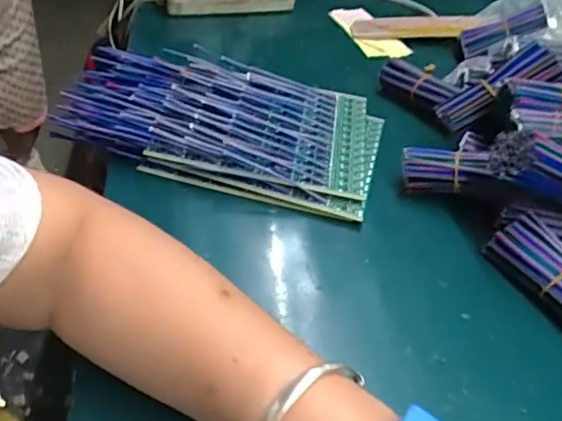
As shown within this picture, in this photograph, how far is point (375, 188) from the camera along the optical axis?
1.639ft

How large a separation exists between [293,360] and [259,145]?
0.875ft

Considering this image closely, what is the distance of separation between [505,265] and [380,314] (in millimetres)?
120

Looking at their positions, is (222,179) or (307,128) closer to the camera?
(222,179)

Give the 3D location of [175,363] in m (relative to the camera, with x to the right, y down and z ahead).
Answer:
(-0.052, 0.074, 0.258)

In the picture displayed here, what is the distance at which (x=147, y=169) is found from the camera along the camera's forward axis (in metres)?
0.472

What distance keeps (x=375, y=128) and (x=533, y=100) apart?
154 mm

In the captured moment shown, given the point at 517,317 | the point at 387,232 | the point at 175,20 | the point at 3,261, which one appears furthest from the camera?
the point at 175,20

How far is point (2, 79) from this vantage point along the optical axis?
101.1cm

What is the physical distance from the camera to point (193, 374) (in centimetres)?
25.5

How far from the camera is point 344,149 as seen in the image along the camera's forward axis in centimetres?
52.3

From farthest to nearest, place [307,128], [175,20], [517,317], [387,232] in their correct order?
[175,20] → [307,128] → [387,232] → [517,317]

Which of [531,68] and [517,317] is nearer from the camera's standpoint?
[517,317]

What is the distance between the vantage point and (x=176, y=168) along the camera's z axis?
469 millimetres

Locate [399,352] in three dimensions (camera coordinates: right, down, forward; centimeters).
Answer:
(7.7, 9.4, 37.3)

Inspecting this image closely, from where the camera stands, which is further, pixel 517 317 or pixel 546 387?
pixel 517 317

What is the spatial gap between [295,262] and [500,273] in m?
0.164

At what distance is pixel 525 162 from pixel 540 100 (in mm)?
84

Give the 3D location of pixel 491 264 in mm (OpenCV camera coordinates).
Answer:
(166, 43, 454)

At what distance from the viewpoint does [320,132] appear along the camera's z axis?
21.08 inches

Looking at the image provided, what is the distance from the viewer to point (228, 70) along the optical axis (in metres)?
0.564

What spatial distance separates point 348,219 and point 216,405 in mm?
241

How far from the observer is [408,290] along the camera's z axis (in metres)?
0.417
